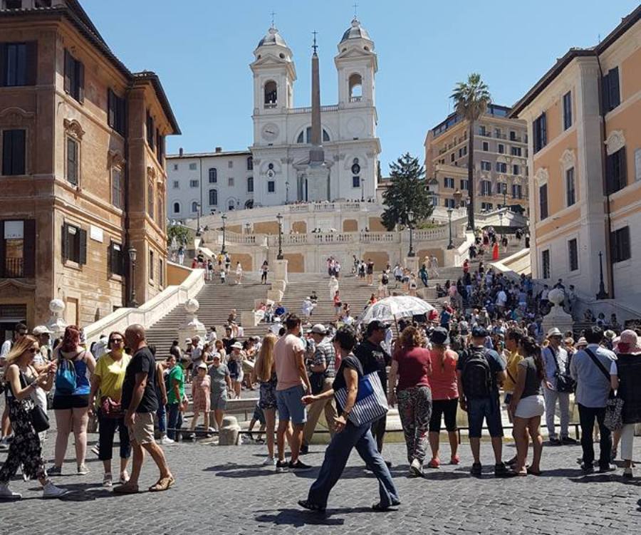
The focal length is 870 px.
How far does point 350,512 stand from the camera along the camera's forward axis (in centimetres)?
771

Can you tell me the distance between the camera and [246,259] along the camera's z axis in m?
62.5

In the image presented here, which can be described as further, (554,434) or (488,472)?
(554,434)

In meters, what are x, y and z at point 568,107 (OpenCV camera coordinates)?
(10.07, -6.50, 35.28)

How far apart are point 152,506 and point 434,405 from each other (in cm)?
373

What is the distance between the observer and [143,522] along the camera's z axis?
24.0 feet

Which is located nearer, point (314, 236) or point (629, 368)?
point (629, 368)

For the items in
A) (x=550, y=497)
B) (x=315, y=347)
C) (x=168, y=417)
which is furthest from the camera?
(x=168, y=417)

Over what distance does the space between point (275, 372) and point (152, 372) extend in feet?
7.46

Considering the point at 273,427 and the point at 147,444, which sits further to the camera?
the point at 273,427

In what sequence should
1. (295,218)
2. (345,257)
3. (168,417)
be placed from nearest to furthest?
(168,417) < (345,257) < (295,218)

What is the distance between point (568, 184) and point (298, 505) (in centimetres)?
3002

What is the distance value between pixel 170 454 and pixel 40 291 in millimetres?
17263

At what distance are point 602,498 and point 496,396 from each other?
6.51 feet

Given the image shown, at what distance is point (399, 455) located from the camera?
38.1 feet

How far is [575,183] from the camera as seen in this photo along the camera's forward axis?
34.6 metres

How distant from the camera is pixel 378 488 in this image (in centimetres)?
880

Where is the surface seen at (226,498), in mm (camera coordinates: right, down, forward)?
(-920, 2250, 8477)

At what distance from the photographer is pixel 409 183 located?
74.4 metres

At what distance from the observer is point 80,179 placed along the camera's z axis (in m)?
30.8

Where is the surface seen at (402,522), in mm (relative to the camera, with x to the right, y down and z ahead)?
(682, 2113, 7207)

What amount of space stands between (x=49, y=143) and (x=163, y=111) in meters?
12.5

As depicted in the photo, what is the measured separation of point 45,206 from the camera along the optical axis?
28297mm
